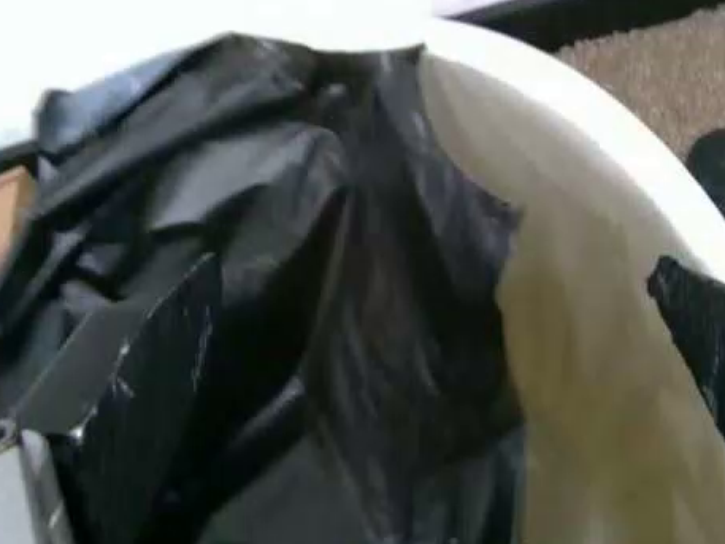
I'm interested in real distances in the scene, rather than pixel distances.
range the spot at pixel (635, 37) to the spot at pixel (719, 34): 6.4 cm
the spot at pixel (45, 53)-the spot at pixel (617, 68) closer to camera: the spot at pixel (617, 68)
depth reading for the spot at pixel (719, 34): 41.5 cm
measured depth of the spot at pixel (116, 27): 48.6 cm
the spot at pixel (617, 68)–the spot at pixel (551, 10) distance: 7.0 cm
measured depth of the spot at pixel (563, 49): 46.1 cm
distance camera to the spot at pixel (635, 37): 44.1 cm
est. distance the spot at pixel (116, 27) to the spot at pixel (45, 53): 9.0 cm
